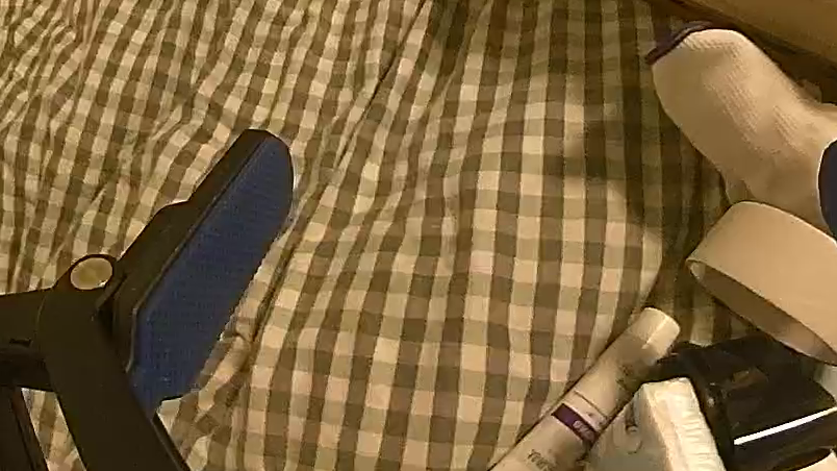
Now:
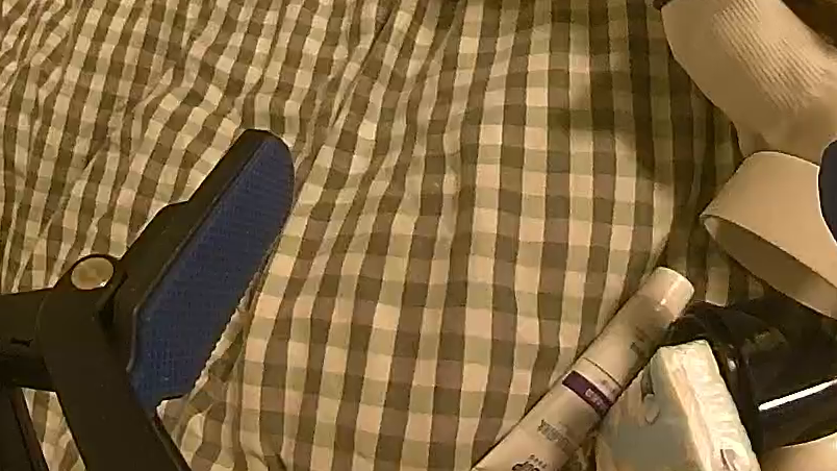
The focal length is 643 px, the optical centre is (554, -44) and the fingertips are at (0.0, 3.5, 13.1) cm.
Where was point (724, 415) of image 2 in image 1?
[702, 447]
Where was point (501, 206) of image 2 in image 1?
[497, 248]
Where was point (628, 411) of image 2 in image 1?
[613, 441]
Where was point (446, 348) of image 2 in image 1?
[442, 380]
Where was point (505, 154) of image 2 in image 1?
[502, 199]
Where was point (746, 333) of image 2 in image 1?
[727, 372]
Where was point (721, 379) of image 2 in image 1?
[701, 414]
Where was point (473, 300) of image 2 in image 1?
[468, 336]
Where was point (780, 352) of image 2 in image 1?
[759, 389]
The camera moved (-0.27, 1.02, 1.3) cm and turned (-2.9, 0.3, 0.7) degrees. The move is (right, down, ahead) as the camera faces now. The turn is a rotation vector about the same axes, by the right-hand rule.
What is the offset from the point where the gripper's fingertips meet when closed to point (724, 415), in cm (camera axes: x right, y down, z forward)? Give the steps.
In image 1: (702, 447)
Lens distortion: large, but it has little effect on this depth
With the camera's turn undone = (702, 447) rotated by (2.9, -0.3, -0.7) degrees = (699, 395)
Parallax in x = 699 − 724 = -25 px
Pixels from centre = 699 − 554 = 145 px
Depth = (focal length × move right − pixels from centre × move ahead) / parallax = (643 × (-0.27) − 145 × 1.3) / (-25) = (-173.61 − 188.5) / (-25) = -362.11 / (-25) = 14.5 cm
Right of the camera ≈ 4.9 cm
Down from the camera ≈ 13.1 cm
Offset = (right, down, depth) − fingertips = (4.9, 13.1, 14.5) − (0.0, 3.5, 13.1) = (4.9, 9.6, 1.4) cm
Between the fingers? no
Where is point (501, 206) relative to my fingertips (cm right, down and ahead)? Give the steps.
In image 1: (497, 248)
Lens distortion: too large to triangulate
Estimated depth ≈ 23.1 cm
Right of the camera ≈ -2.0 cm
Down from the camera ≈ 9.5 cm
Offset = (right, down, depth) − fingertips = (-2.0, 9.5, 23.1) − (0.0, 3.5, 13.1) = (-2.0, 6.0, 10.0) cm
Between the fingers? no
